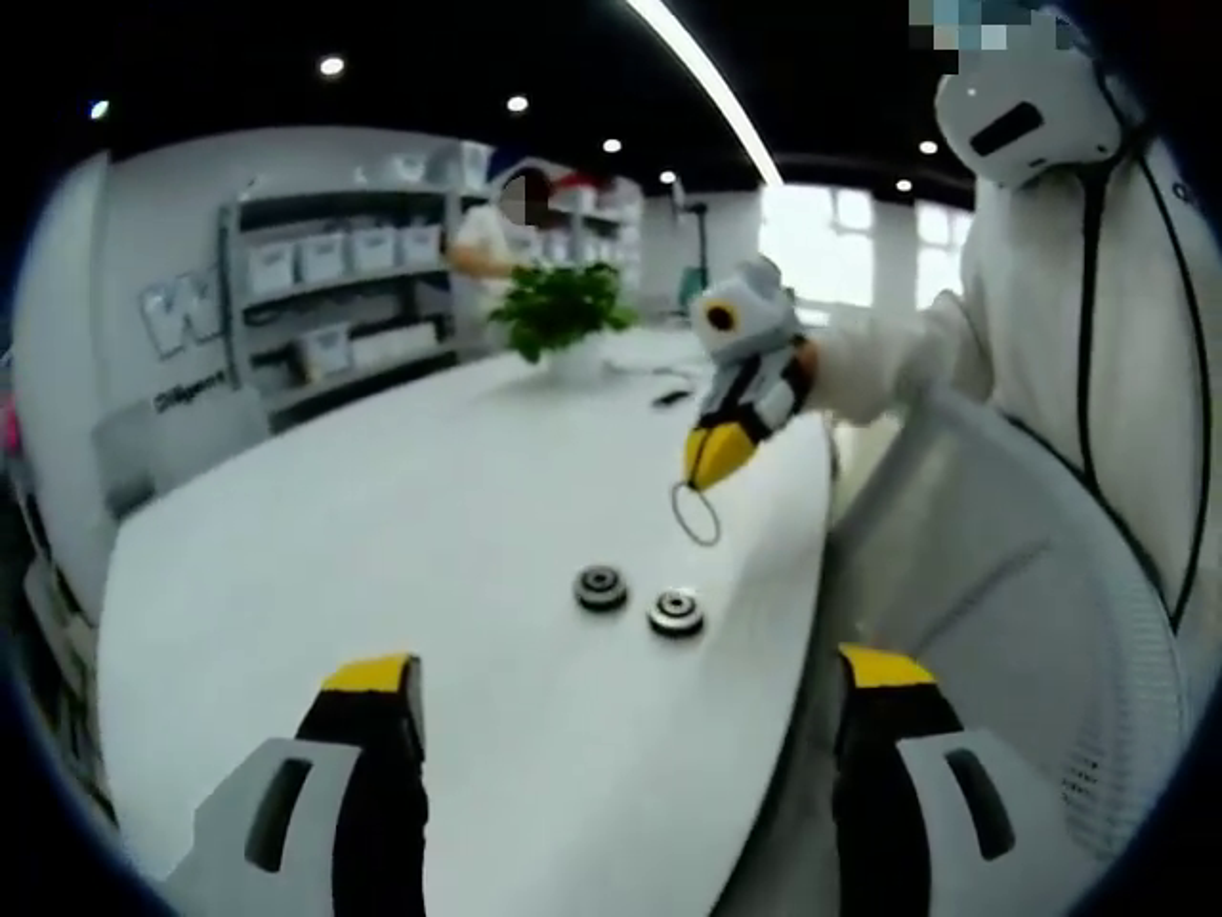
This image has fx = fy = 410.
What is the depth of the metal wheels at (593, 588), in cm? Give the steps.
True span ≈ 4.2 cm
Edge pixels: (573, 588), (627, 588)
Span in the image = 627 − 573 = 54 px
Distance = focal length × true span ÷ span in the image = 410 × 4.2 ÷ 54 = 31.9 cm
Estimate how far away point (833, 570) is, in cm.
35.7
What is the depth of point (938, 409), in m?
0.267
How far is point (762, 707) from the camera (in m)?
0.218
